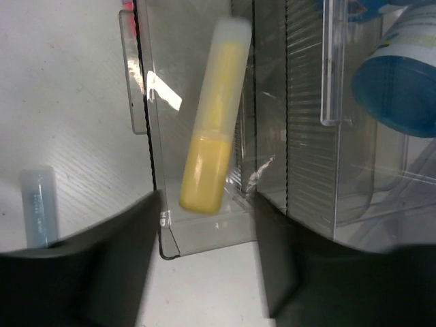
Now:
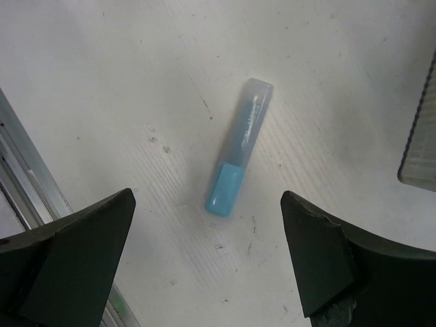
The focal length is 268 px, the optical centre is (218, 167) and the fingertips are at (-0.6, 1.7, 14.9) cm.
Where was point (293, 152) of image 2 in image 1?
[95, 212]
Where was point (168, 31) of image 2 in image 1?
out of view
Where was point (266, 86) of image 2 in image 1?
[37, 176]
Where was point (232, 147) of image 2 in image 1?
[33, 233]
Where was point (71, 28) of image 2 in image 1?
out of view
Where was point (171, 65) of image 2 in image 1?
out of view
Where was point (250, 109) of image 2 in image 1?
[32, 201]
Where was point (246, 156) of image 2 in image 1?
[50, 233]
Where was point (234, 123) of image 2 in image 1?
[26, 212]
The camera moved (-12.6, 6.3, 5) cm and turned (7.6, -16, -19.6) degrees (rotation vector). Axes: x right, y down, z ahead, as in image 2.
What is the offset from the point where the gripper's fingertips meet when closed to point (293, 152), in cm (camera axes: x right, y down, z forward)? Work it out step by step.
Match in image 1: (95, 212)
Lens distortion: small
Without the rotation = (95, 212) rotated by (-7.6, 16, 19.6) degrees = (161, 214)
Parallax in x = 161 - 293 = -132 px
Pixels from centre = 161 - 218 = -57 px
Depth = (focal length * move right - pixels from centre * move ahead) / parallax = (268 * (-12.6) - (-57) * 5) / (-132) = (-3376.8 - (-285)) / (-132) = -3091.8 / (-132) = 23.4 cm
Right of the camera = (x - centre x) * depth / focal length = (293 - 218) * 23.4 / 268 = 6.5 cm
Down from the camera = (y - centre y) * depth / focal length = (152 - 167) * 23.4 / 268 = -1.3 cm
Offset = (right, down, depth) - fingertips = (6.5, -1.3, 23.4) - (-0.6, 1.7, 14.9) = (7.1, -3.0, 8.5) cm
If I closed now, would that point be between the fingertips? no
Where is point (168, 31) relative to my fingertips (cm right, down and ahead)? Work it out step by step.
Match in image 1: out of view, so can't triangulate
Estimated depth ~ 22.8 cm
Right of the camera = (x - centre x) * depth / focal length = (168 - 218) * 22.8 / 268 = -4.3 cm
Down from the camera = (y - centre y) * depth / focal length = (31 - 167) * 22.8 / 268 = -11.6 cm
Offset = (right, down, depth) - fingertips = (-4.3, -11.6, 22.8) - (-0.6, 1.7, 14.9) = (-3.7, -13.3, 7.9) cm
If I closed now, would that point be between the fingertips? no
